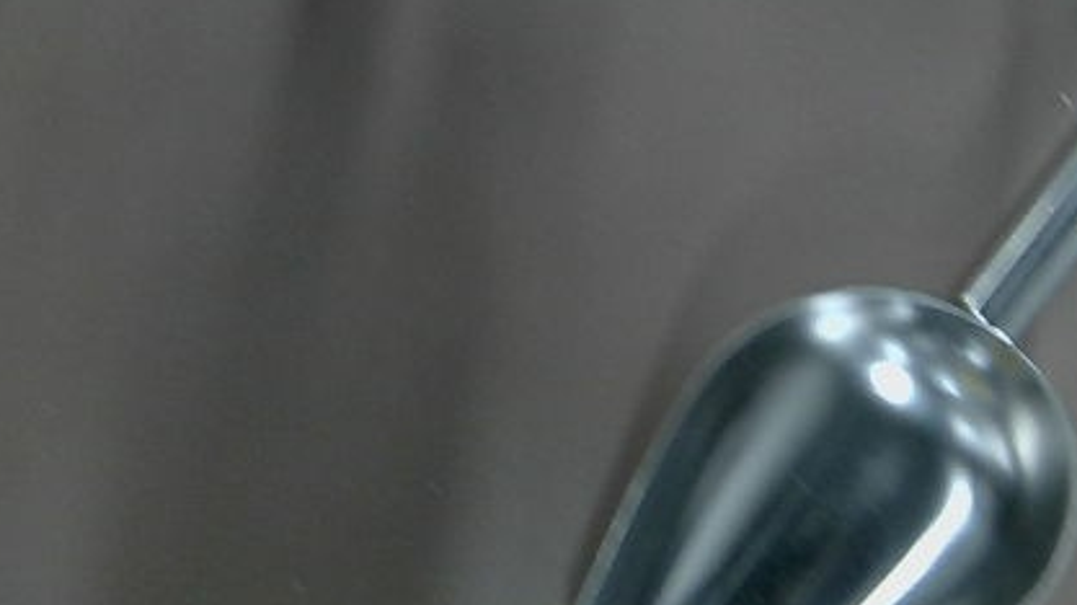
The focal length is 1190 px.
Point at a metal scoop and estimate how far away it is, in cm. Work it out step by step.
Position in the image: (845, 520)
Endpoints: (833, 293), (1073, 532)
Apparent span = √((1073 − 833)² + (532 − 293)²) = 339 px
Real span ≈ 8.1 cm
Distance = focal length × real span / apparent span = 1190 × 8.1 / 339 = 28.4 cm
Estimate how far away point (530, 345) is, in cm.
32.5
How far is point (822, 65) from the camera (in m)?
0.335
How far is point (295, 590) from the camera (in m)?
0.317
